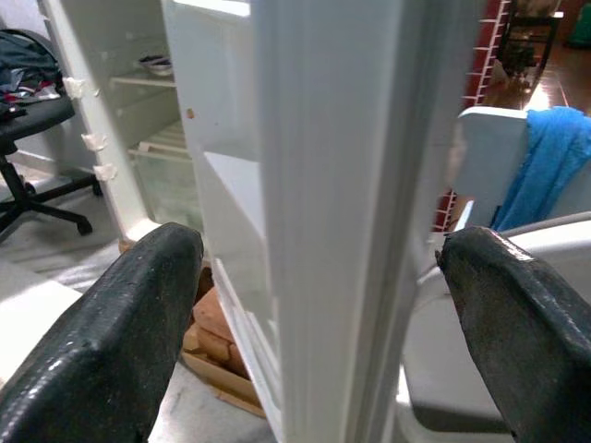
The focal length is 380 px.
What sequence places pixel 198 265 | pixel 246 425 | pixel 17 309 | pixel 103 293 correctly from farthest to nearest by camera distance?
pixel 17 309 → pixel 246 425 → pixel 198 265 → pixel 103 293

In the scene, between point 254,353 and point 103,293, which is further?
point 254,353

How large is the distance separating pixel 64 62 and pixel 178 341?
859 mm

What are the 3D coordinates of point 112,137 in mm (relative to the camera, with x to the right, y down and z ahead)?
(-425, -188, 862)

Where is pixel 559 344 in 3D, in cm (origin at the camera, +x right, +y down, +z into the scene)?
(4.4, 2.1, 6.1)

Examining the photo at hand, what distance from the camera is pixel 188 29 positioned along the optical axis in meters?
0.45

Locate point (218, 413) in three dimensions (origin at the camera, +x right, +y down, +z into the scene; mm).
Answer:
(-172, 445, 841)

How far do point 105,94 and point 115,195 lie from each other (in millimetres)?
236

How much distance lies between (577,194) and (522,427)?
2.301 ft

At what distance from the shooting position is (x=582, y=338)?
0.192ft

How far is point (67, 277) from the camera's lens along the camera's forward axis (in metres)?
1.19

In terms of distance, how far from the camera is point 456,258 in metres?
0.09

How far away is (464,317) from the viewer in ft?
0.29

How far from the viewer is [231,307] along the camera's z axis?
0.67m

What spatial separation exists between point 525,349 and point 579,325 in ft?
0.04

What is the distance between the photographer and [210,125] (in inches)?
20.88

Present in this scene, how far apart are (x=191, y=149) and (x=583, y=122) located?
0.61 m

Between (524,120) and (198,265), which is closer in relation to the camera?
(198,265)

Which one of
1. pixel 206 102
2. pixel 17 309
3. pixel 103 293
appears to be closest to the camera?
pixel 103 293

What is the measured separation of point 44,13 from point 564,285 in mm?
908

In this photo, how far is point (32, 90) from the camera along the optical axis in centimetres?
120.8

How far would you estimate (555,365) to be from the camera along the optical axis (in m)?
0.06

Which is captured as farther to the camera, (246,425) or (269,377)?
(246,425)
